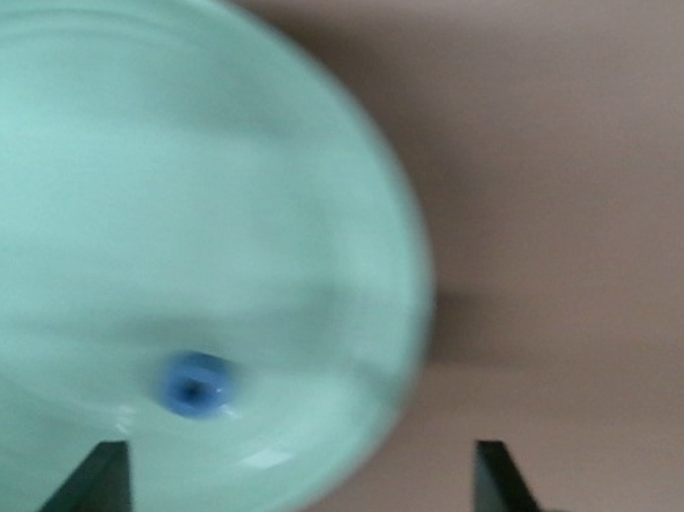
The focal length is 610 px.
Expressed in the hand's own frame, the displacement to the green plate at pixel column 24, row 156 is 3.3 inches to the left, 3.2 inches up and 0.9 inches forward.
